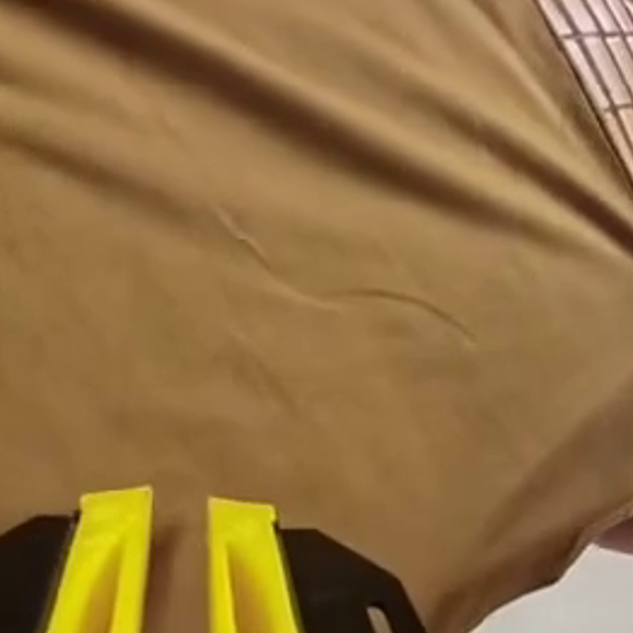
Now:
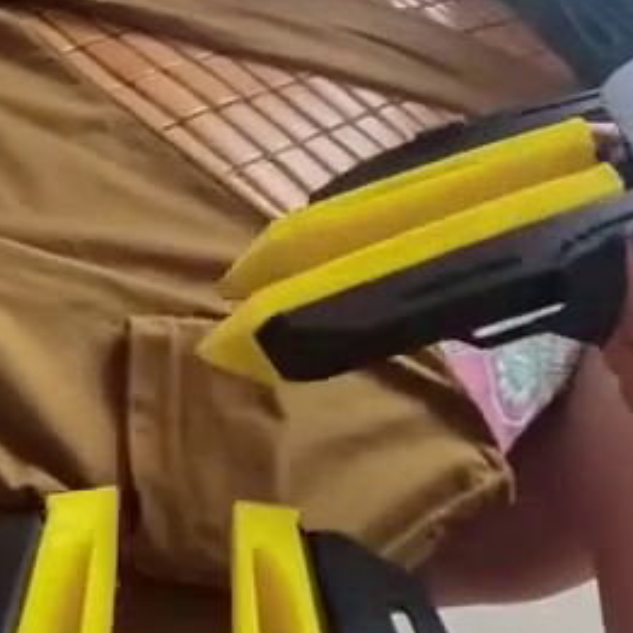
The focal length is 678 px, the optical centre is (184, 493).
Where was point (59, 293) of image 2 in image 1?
[472, 177]
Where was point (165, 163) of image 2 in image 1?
[557, 73]
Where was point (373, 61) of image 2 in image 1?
out of view
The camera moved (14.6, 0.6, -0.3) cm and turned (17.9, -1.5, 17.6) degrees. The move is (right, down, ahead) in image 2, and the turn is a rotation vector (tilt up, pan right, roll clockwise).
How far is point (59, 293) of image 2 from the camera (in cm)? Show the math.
Same point in image 1: (472, 177)
Lens distortion: too large to triangulate
Depth: about 28.0 cm
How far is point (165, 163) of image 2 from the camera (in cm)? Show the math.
Same point in image 1: (557, 73)
Lens distortion: too large to triangulate
Depth: about 32.9 cm
